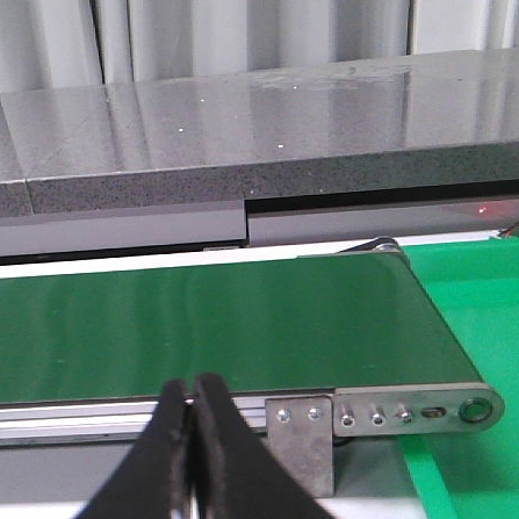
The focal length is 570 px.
(1) To center the gripper on the green tray seen at 488,484, go left or right?
1: right
2: left
Solution: 1: right
(2) How far does the camera sit from the green tray seen at 488,484?
1: 0.31m
2: 0.66m
Solution: 1: 0.31m
